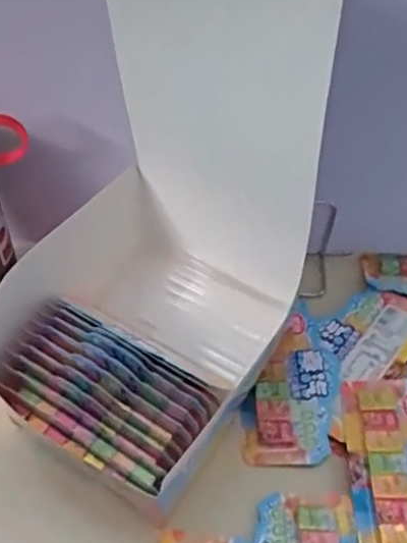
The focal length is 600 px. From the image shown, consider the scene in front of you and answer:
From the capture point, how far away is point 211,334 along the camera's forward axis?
1.691ft

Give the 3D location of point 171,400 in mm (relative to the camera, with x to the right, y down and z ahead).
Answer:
(-22, 90, 415)

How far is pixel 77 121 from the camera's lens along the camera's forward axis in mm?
446

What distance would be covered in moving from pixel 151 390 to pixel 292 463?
0.124 m

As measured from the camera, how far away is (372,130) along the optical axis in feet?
1.555

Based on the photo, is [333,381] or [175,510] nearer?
[175,510]

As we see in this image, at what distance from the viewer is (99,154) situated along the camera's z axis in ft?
1.628

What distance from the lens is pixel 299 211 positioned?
0.476 m

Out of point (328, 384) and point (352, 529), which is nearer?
point (352, 529)

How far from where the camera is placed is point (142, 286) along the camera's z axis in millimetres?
515

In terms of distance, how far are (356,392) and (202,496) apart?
0.143 m

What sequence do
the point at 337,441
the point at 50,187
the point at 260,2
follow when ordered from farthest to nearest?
the point at 50,187, the point at 337,441, the point at 260,2

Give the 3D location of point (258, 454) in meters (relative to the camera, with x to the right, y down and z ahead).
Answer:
(0.041, 0.138, 0.452)

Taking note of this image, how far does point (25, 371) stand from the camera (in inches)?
16.41

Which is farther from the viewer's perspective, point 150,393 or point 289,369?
point 289,369

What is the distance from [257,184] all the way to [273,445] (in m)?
0.197

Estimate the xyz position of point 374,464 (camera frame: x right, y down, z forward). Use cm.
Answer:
(12.1, 13.6, 42.9)

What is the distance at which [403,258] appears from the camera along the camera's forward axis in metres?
0.557

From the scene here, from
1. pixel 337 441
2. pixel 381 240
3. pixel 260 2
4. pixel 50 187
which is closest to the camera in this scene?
pixel 260 2

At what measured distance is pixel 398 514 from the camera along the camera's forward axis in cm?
39.9

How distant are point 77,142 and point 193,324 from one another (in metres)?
0.180

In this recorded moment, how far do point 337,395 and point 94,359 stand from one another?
0.641 ft

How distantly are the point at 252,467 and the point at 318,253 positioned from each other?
21.2cm
